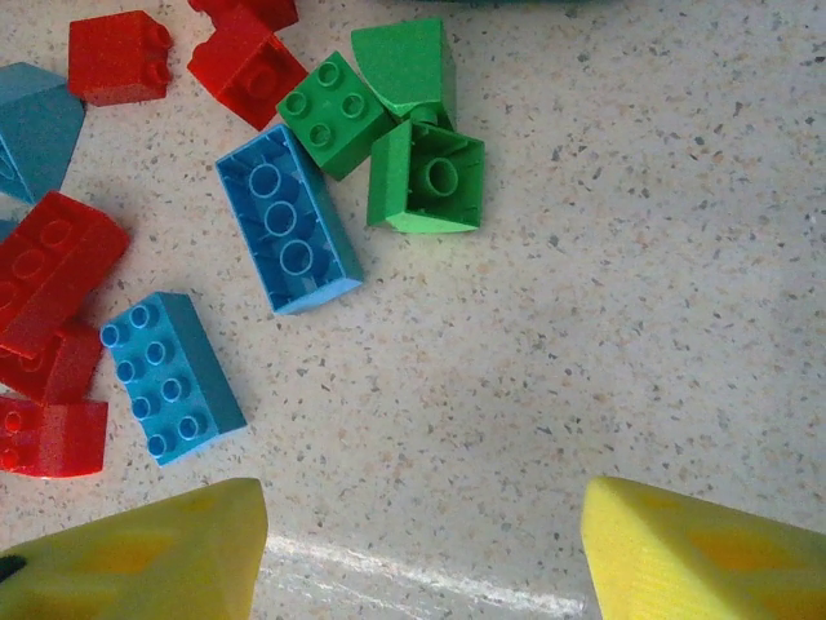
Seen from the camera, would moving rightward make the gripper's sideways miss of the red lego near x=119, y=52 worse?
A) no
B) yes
B) yes
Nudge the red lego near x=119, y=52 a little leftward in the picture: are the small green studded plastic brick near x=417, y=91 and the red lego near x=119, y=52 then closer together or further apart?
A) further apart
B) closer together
A) further apart
